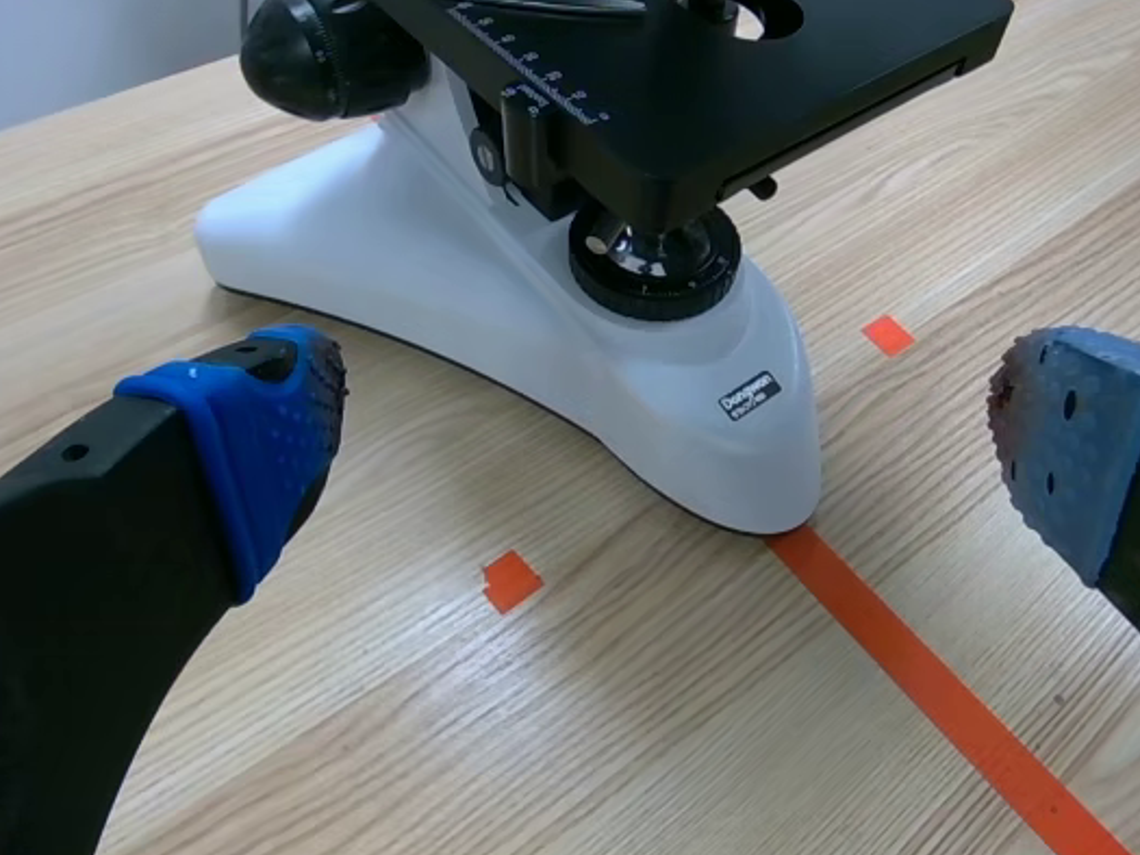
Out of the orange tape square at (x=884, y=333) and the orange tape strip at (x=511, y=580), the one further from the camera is the orange tape square.
